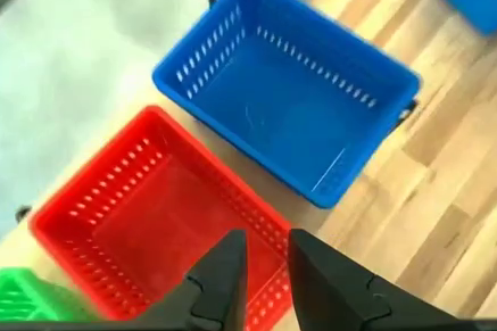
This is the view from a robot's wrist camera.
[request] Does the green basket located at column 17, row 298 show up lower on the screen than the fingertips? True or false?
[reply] true
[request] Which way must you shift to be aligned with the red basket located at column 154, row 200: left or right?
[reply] left
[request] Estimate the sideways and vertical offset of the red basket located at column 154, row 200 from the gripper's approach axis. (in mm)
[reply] left 79 mm; down 60 mm
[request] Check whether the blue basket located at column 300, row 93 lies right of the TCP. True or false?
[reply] true
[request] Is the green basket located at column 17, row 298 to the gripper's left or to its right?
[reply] left
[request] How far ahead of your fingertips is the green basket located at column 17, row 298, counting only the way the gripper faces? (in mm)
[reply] around 110 mm
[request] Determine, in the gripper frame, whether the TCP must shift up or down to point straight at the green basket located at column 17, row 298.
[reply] down
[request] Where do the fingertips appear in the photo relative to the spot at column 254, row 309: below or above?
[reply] above
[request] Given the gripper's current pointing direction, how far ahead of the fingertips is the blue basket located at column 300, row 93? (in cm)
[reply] around 21.7 cm
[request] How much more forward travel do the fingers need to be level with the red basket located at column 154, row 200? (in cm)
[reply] around 17.8 cm
